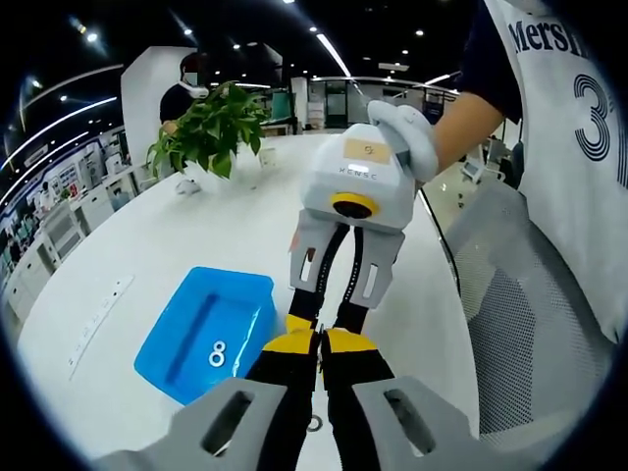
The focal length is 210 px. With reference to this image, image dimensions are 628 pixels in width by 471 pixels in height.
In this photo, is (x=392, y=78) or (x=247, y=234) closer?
(x=247, y=234)

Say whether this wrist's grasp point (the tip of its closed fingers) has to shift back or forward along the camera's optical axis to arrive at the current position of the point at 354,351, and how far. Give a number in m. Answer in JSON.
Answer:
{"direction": "back", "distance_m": 0.033}

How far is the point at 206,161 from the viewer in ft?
1.55

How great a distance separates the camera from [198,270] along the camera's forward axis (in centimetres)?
24.3

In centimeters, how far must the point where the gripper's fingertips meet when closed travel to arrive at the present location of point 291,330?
4.5

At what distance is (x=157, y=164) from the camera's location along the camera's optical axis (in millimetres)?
417

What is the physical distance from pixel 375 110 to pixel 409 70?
20.763 ft

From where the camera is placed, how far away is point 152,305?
0.24 meters

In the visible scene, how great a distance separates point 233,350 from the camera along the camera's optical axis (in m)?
0.20

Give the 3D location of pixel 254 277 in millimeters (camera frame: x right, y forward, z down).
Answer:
(-74, 232, 48)

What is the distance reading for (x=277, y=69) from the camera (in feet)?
4.49

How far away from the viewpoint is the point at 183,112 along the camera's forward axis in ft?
3.27

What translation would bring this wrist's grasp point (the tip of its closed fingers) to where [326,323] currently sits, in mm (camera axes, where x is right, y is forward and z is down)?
(7, 122, 47)

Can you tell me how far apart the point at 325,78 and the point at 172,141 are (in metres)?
6.47

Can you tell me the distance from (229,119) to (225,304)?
46.3cm

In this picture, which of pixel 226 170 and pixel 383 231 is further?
pixel 226 170

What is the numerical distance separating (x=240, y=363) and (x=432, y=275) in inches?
11.38

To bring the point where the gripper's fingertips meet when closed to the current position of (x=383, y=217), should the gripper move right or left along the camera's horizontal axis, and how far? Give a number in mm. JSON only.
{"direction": "right", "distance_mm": 36}

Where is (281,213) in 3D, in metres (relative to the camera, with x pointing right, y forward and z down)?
(-0.083, 0.464, -0.052)

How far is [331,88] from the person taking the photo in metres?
5.16

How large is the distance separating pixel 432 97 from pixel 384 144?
265.72 inches

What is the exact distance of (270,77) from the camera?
1393mm

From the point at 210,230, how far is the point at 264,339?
1.007ft

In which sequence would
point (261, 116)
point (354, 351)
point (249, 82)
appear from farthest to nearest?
point (249, 82), point (261, 116), point (354, 351)

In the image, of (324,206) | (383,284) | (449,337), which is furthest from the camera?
(449,337)

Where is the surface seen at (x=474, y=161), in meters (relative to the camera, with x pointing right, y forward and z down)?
(1.777, 1.738, -0.852)

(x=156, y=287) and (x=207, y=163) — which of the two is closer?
(x=156, y=287)
